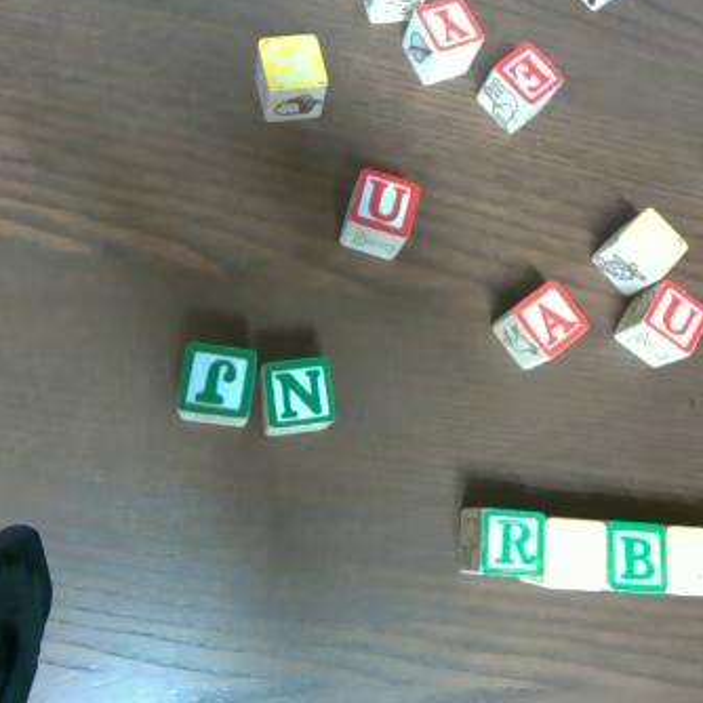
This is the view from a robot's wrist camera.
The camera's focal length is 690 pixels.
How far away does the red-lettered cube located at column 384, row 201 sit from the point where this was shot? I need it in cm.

~33.0cm

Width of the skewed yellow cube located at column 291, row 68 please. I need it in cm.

~3.5cm

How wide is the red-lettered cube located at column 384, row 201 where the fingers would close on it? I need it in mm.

~30mm

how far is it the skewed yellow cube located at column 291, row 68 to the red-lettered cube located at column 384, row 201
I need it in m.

~0.082m

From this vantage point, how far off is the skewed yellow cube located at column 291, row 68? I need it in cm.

~33.9cm

